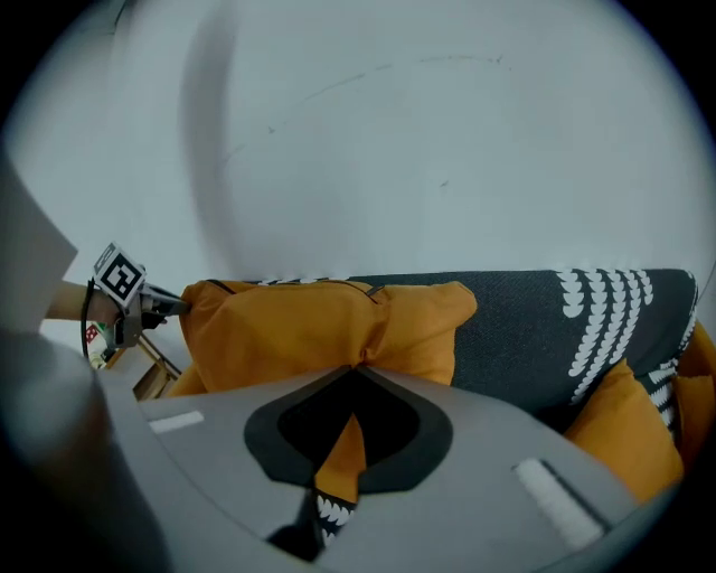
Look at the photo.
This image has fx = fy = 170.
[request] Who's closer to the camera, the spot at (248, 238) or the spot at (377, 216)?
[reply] the spot at (377, 216)
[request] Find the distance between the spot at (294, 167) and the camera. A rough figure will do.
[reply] 9 in
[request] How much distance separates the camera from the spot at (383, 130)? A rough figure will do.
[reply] 7 in
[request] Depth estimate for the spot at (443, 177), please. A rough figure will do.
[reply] 7 in
